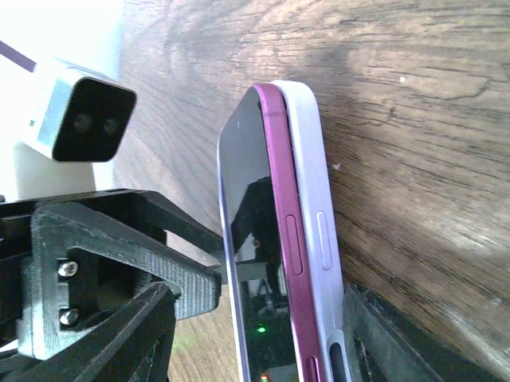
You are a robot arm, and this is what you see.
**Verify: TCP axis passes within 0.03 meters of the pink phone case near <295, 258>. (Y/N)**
Y

